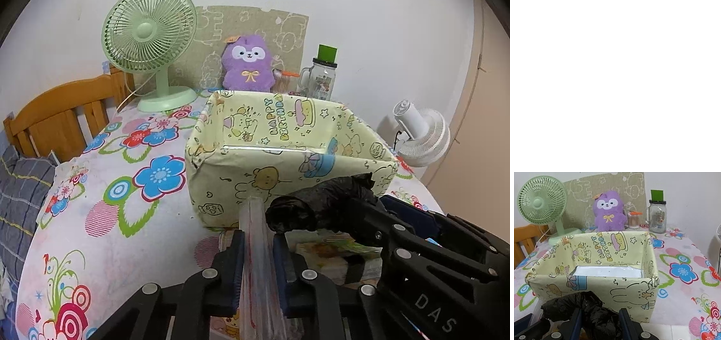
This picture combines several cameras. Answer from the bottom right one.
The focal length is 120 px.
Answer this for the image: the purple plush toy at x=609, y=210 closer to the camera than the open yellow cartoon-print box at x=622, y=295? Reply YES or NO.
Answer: NO
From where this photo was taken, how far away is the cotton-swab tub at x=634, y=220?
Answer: The camera is 54.4 centimeters from the cotton-swab tub at x=634, y=220.
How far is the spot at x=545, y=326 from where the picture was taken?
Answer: Estimated at 10.8 centimeters.
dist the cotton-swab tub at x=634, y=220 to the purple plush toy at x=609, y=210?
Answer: Somewhere around 11.9 centimeters.
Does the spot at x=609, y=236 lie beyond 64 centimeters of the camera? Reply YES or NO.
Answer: NO
